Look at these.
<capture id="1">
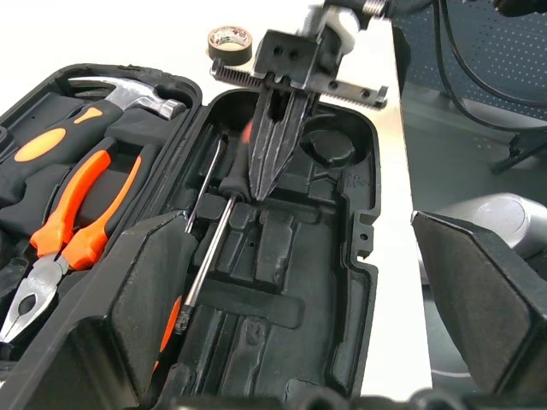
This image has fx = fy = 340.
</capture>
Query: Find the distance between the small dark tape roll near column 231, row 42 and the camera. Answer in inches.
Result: 14 inches.
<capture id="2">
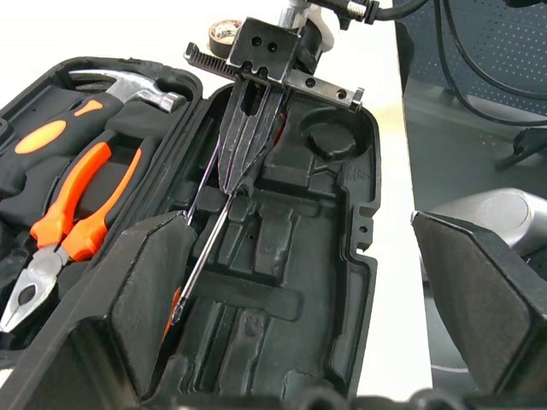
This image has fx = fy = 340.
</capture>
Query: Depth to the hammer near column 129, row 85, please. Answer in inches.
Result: 11 inches.
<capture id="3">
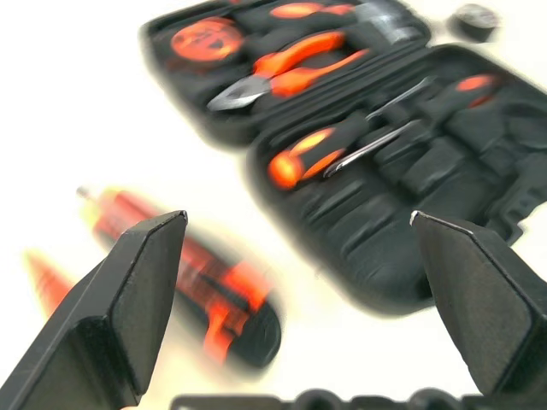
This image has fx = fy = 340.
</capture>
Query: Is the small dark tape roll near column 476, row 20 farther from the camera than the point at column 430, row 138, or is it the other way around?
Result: The small dark tape roll near column 476, row 20.
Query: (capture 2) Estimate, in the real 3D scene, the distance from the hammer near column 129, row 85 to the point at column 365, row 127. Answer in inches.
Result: 8 inches.
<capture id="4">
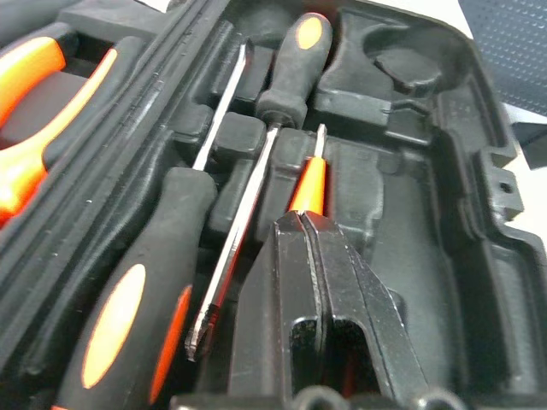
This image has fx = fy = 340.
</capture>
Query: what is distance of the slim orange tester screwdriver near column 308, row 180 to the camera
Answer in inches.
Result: 5 inches.
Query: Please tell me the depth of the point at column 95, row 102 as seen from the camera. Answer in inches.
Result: 5 inches.
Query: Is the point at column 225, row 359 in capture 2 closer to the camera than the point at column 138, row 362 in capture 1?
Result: Nope.
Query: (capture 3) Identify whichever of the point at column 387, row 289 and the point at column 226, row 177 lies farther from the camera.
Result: The point at column 226, row 177.
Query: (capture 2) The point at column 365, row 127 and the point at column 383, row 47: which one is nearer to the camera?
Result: The point at column 365, row 127.
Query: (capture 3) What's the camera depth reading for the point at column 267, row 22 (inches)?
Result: 12 inches.
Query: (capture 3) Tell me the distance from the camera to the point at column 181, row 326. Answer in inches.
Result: 7 inches.
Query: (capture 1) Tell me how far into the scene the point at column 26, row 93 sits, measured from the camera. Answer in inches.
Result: 11 inches.
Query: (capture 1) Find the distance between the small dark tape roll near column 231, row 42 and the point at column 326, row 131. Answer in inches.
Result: 6 inches.
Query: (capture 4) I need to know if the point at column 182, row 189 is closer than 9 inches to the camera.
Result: Yep.
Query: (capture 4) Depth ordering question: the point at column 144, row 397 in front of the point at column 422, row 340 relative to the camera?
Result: Yep.
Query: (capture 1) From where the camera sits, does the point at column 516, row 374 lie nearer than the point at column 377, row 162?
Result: Yep.
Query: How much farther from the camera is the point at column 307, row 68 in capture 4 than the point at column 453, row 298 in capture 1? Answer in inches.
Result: 3 inches.
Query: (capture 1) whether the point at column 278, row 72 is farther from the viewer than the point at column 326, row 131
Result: Nope.
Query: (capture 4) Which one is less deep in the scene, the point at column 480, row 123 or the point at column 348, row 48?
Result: The point at column 480, row 123.
